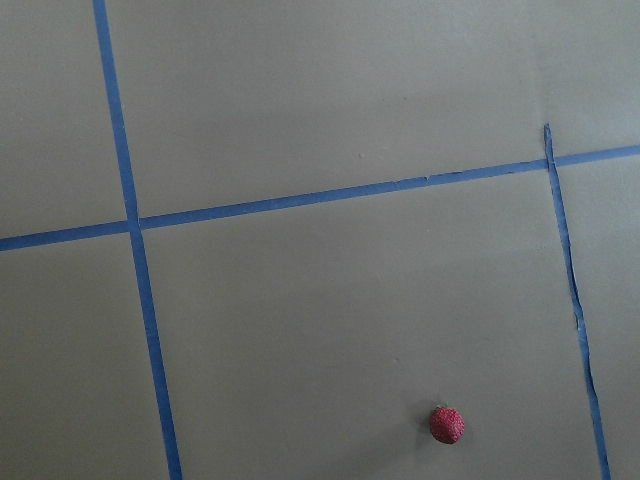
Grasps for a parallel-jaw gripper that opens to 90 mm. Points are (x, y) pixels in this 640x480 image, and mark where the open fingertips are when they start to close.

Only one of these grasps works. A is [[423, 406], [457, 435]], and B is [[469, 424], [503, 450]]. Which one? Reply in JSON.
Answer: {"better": "A", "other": "misses"}

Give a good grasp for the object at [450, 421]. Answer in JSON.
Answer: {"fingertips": [[418, 426], [464, 417]]}

